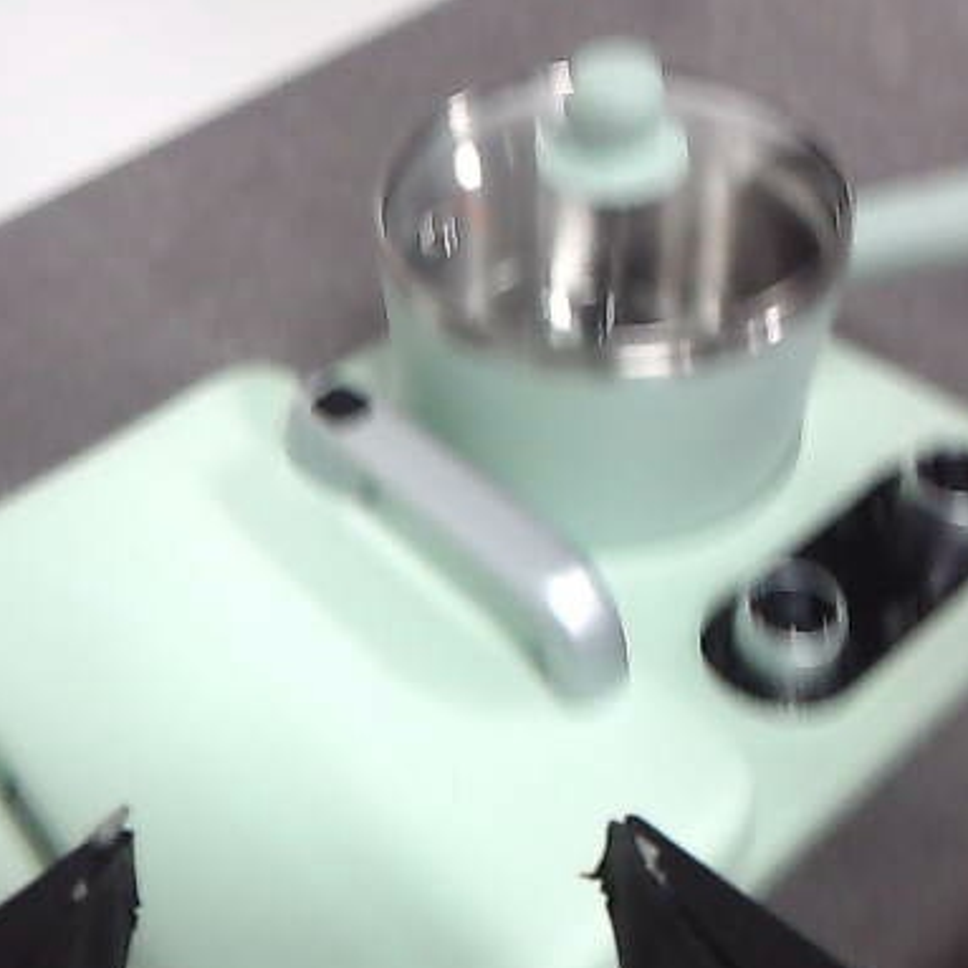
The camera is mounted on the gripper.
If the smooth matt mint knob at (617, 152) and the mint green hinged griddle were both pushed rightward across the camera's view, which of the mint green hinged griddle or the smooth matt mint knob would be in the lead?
The smooth matt mint knob.

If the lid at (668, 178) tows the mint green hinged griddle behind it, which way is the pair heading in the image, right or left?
Right.

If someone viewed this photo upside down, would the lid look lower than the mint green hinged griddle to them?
Yes.

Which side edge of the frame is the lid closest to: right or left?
Right.

